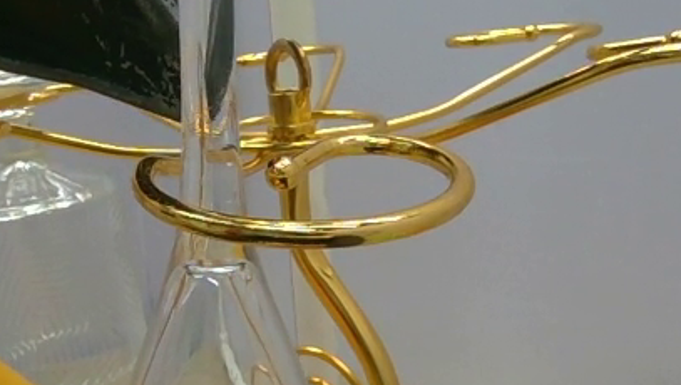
How far does the camera sit from point (x=352, y=253)? [inches] Format: JSON Answer: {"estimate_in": 28.8}
distance from camera to point (x=624, y=181)? [inches] Format: JSON Answer: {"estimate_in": 22.9}
Which has more distance from the camera: point (x=643, y=280) or point (x=213, y=382)? Format: JSON Answer: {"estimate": "point (x=643, y=280)"}
What depth does the camera see point (x=486, y=69) at? [inches] Format: JSON Answer: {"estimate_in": 24.6}
Can you tell how far point (x=563, y=129) is from the camera? [inches] Format: JSON Answer: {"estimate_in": 23.6}
Camera-to-point (x=512, y=196) range? [inches] Format: JSON Answer: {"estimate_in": 24.8}
Please give distance of point (x=512, y=196) from point (x=213, y=382). [inches] Format: JSON Answer: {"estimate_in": 21.1}
